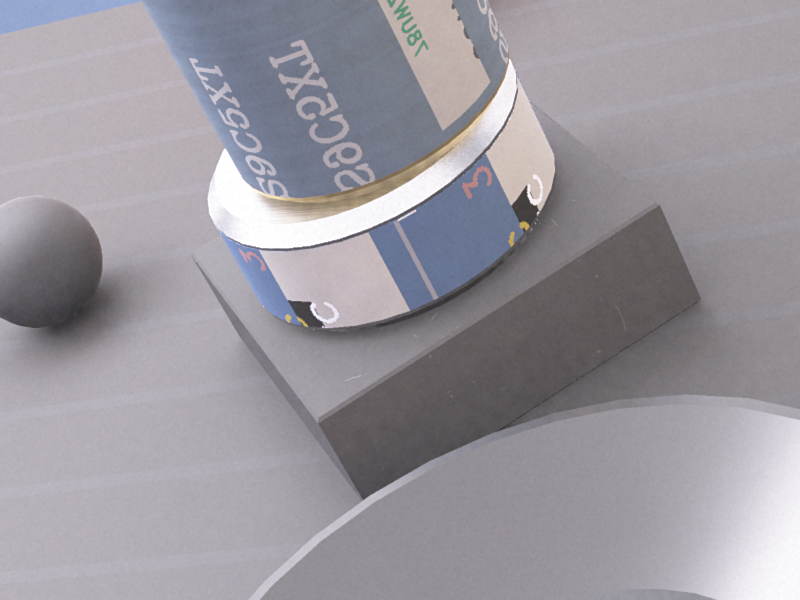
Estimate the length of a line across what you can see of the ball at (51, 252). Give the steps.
Actual size ≈ 3.8 cm
Edge pixels: (51, 198), (51, 325)
Size in the image = 325 − 198 = 127 px
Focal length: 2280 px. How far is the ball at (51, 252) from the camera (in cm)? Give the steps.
Distance = focal length × actual size / size in the image = 2280 × 3.8 / 127 = 68.2 cm
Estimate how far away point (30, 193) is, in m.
0.768
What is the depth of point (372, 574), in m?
0.515
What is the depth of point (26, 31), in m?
0.874
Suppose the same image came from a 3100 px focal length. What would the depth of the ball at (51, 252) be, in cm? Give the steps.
Distance = focal length × actual size / size in the image = 3100 × 3.8 / 127 = 92.8 cm
